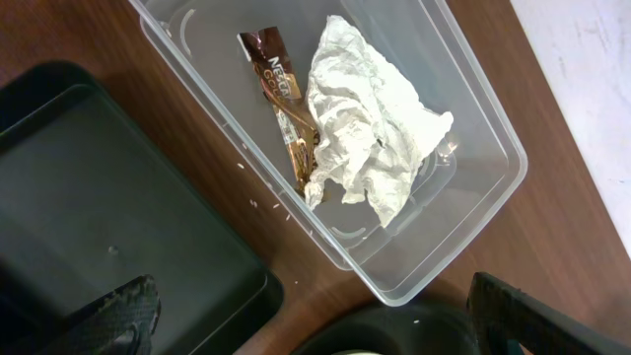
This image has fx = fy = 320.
- distance camera the spot at (73, 250)
I need it in centimeters.
- 27.0 centimetres
- Which of the spot at (437, 85) and the spot at (83, 38) is at the greater distance from the camera?
- the spot at (437, 85)
- Which one is closer up, the spot at (203, 317) or the spot at (140, 283)?
- the spot at (140, 283)
- Please report the distance between the lens and the spot at (247, 46). I need it in centimeters.
- 27.6 centimetres
